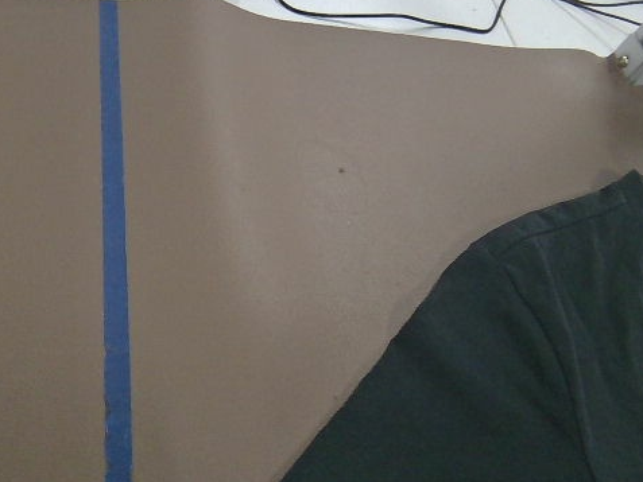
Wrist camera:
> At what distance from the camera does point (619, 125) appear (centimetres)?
approx. 44.5 centimetres
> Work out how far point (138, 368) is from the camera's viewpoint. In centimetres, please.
approx. 25.1 centimetres
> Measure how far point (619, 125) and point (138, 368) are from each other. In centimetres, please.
approx. 36.7 centimetres
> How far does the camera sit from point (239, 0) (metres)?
approx. 0.553 metres
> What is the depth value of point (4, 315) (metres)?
approx. 0.244 metres
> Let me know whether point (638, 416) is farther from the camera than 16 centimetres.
yes
